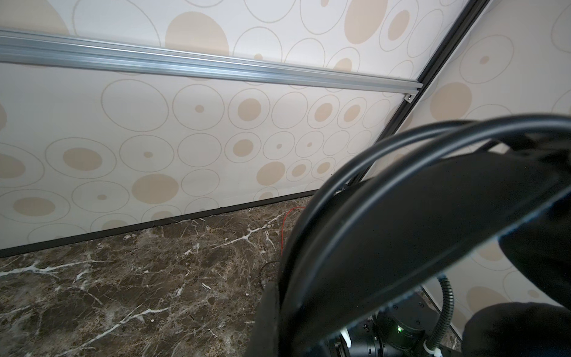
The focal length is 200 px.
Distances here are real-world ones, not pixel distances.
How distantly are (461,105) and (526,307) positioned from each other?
2.031 feet

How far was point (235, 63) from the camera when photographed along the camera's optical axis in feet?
1.237

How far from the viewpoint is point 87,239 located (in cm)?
51.4

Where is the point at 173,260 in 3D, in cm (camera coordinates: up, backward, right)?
(-19.7, -52.3, -29.0)

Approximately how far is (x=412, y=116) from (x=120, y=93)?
31.62 inches

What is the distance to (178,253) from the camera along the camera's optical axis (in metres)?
0.537

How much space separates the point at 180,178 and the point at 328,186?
55.2 centimetres

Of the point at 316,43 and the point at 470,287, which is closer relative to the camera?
the point at 316,43

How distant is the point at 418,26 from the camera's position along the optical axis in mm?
515

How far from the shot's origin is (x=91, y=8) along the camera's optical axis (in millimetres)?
276

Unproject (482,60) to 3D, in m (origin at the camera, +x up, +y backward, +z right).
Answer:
(0.286, -0.534, 0.512)

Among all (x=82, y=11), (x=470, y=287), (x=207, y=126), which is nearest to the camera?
(x=82, y=11)

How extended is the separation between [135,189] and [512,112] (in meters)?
0.943

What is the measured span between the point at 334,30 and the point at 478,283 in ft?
2.470

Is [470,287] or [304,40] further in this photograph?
[470,287]

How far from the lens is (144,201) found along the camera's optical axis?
545 millimetres

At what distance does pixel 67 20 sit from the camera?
274mm

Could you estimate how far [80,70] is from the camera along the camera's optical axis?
315mm

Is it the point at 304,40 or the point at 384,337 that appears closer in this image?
the point at 384,337

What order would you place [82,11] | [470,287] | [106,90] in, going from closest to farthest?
[82,11]
[106,90]
[470,287]

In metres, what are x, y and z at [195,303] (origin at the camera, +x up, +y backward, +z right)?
(-0.274, -0.477, -0.211)

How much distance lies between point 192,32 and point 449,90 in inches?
27.09

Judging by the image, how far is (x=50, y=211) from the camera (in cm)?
45.1
